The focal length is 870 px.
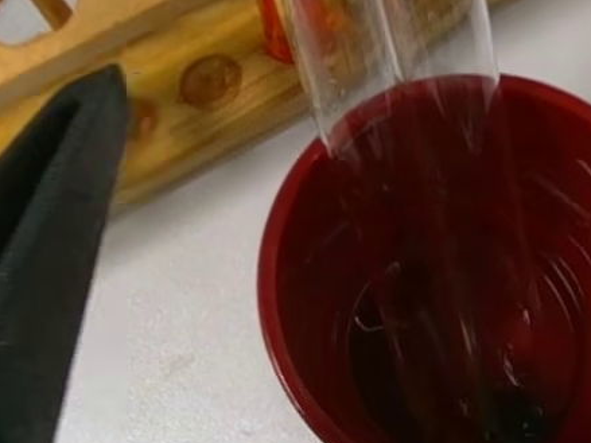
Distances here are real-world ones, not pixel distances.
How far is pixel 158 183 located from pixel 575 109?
0.14 m

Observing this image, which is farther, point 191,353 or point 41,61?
point 191,353

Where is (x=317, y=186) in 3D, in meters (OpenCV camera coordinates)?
(0.005, -0.007, 0.175)

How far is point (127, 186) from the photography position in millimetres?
260

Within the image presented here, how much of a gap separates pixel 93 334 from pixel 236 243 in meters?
0.05

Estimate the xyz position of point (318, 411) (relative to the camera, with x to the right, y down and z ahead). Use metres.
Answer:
(0.005, 0.033, 0.156)

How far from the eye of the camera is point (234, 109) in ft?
0.86

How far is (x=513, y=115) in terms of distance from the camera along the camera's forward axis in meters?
0.18

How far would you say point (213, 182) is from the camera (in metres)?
0.27

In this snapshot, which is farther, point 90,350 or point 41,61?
point 90,350

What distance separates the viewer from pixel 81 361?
260mm

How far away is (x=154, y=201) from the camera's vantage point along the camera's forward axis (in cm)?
27.1

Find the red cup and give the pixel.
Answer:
[481, 290]

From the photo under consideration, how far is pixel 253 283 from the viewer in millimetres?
260

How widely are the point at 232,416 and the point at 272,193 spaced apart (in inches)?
2.57

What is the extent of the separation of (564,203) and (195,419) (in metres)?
0.12

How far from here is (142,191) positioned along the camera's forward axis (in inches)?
10.42
